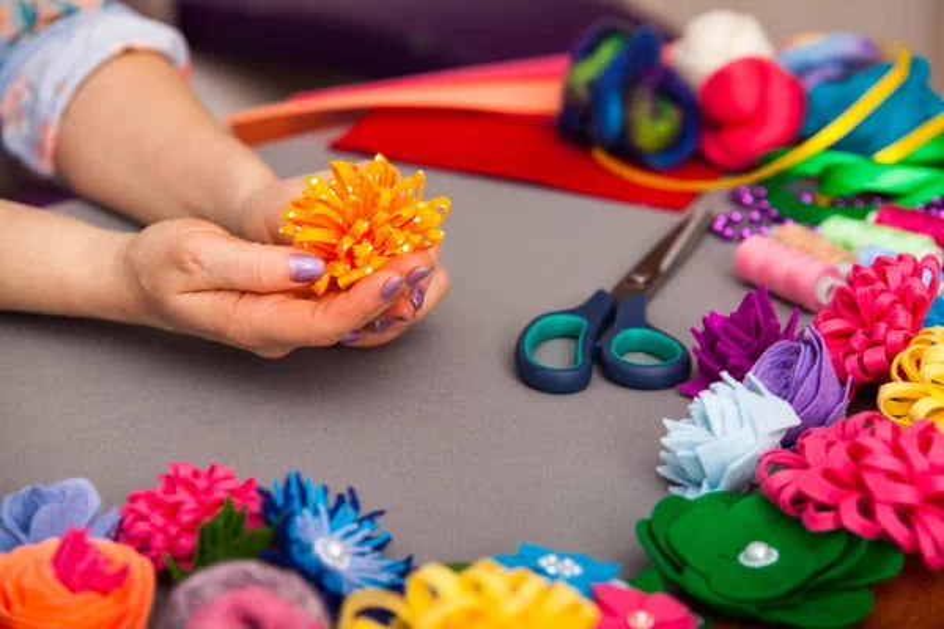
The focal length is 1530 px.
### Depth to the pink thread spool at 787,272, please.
~29.7 inches

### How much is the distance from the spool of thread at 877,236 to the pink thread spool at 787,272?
~2.2 inches

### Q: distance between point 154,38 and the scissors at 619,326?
~14.1 inches

